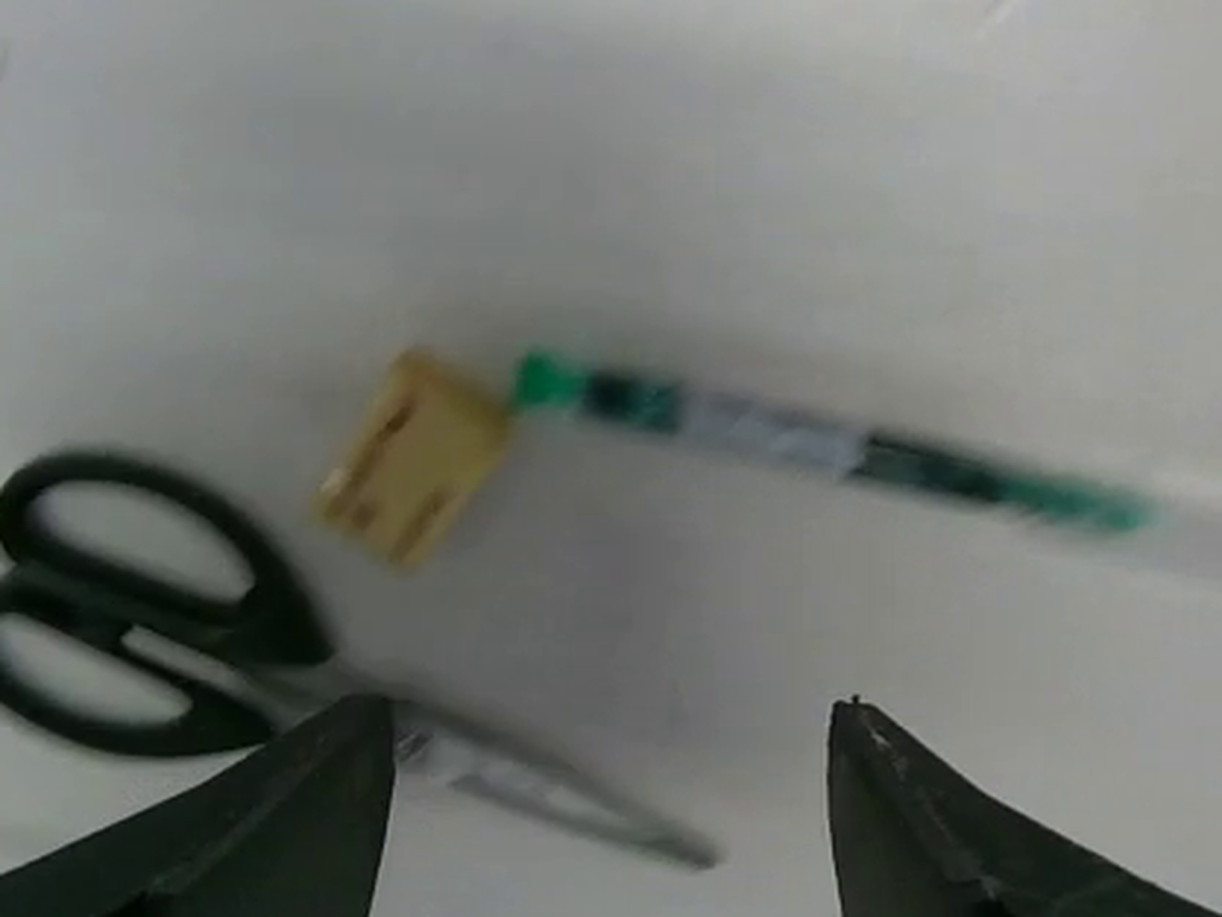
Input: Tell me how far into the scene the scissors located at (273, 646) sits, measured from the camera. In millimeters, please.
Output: 217 millimeters.
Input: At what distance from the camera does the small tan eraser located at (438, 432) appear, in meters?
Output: 0.188 meters.
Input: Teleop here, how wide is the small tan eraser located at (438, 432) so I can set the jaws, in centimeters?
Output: 2.0 centimeters.
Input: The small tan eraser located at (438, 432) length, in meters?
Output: 0.032 meters.
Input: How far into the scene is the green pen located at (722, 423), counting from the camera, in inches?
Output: 7.6 inches.
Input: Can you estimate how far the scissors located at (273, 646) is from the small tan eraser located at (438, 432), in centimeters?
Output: 5.9 centimeters.
